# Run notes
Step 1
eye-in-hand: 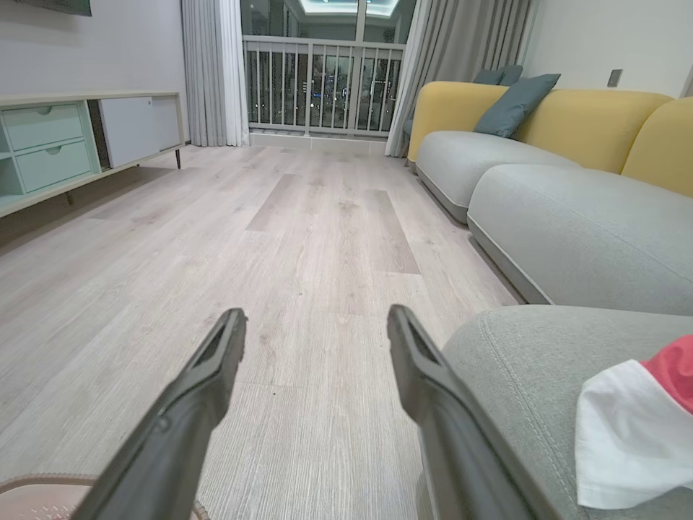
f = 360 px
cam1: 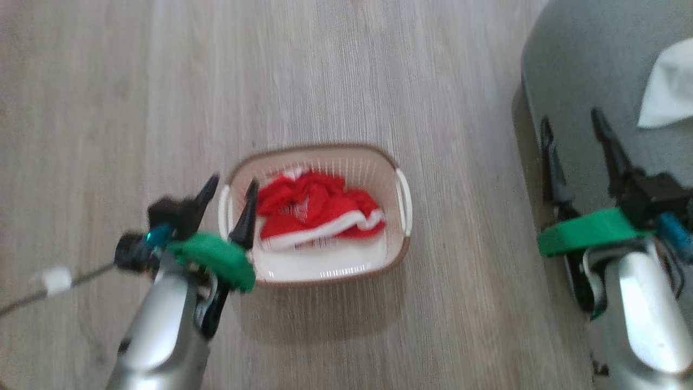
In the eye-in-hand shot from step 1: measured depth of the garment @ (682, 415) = 0.25m
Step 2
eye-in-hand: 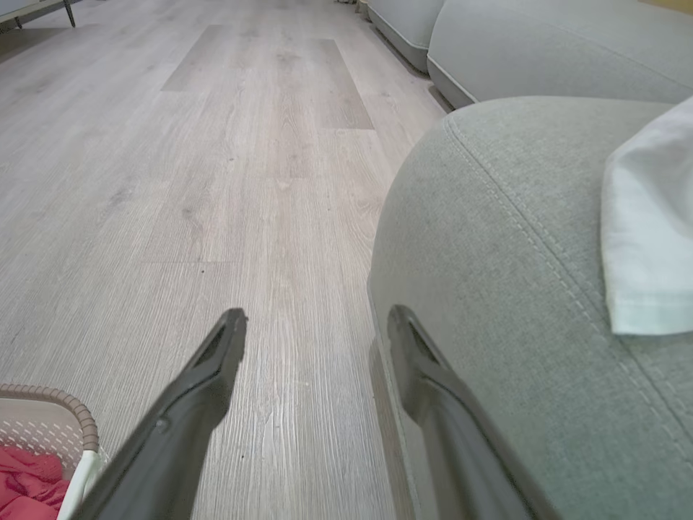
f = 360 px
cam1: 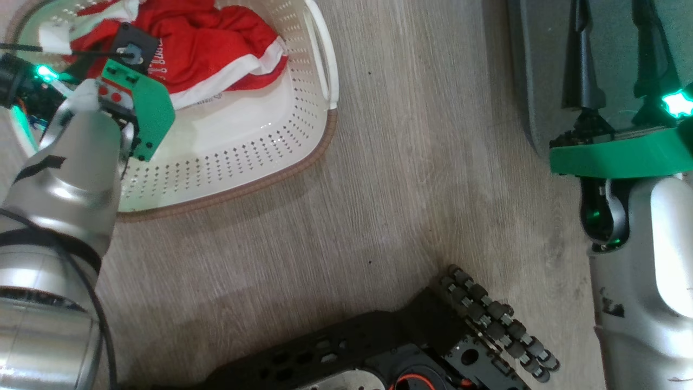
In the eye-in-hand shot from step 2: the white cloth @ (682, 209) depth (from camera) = 0.16m
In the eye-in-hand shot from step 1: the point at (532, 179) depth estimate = 1.32m
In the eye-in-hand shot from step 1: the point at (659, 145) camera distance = 1.51m
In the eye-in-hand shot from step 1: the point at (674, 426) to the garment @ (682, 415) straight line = 0.01m
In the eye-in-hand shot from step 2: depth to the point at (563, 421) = 0.16m
